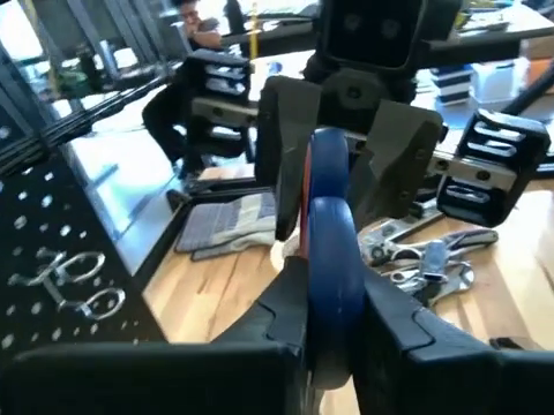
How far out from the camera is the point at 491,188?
189 mm

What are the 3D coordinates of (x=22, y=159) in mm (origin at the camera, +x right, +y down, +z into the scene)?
(-151, -28, 223)

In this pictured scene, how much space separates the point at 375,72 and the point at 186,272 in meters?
0.52

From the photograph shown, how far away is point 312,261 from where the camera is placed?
0.08 m

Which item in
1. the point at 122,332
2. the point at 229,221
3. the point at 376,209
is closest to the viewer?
the point at 376,209

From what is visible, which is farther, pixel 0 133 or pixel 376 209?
pixel 0 133

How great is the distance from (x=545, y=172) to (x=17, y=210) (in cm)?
77.5

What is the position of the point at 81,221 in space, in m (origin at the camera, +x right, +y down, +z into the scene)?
(-0.140, 0.010, 0.268)

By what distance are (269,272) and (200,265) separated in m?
0.13

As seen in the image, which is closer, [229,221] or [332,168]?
[332,168]

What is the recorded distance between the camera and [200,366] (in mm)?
35

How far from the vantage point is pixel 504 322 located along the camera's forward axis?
0.44m

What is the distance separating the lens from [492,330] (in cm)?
43.2

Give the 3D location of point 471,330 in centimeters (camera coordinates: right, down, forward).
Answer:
(23.2, 14.7, 43.7)

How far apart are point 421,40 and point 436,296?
1.269 feet

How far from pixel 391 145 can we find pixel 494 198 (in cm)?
7.0

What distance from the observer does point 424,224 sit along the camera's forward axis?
0.61m

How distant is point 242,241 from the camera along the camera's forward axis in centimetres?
65.4

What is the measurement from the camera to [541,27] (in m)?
0.79

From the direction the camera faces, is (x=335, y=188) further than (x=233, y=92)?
No

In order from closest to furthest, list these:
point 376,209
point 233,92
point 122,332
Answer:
point 376,209 < point 233,92 < point 122,332

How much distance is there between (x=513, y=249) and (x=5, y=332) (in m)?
0.59

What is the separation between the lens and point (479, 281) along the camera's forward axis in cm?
49.7
